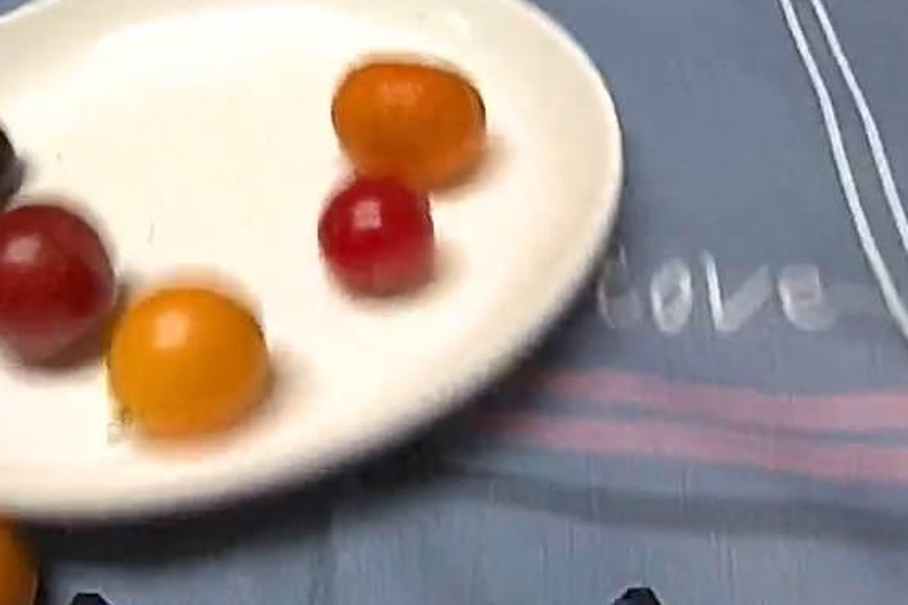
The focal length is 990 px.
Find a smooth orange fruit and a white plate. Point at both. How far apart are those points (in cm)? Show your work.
Smooth orange fruit: at (189, 367), depth ≈ 21.7 cm
White plate: at (162, 97), depth ≈ 34.2 cm
Gap across the image ≈ 10.2 cm
Depth gap = 34.2 - 21.7 = 12.5 cm
Total distance = √(gap across the image² + depth gap²) = √(10.2² + 12.5²) = 16.1 cm
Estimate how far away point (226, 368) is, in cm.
21.7
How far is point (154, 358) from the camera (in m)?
0.22
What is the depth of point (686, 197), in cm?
28.1
